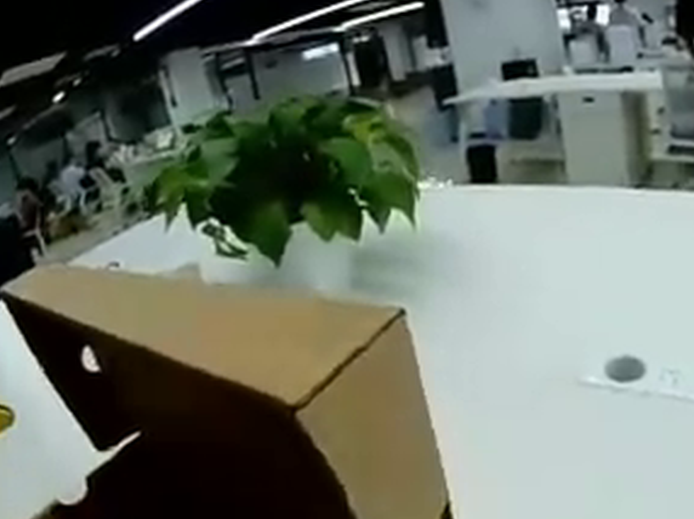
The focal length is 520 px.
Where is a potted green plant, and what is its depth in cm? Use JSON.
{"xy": [285, 187], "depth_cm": 62.3}
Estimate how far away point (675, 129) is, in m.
2.495
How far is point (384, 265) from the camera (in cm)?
81.7
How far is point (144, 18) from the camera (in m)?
4.742
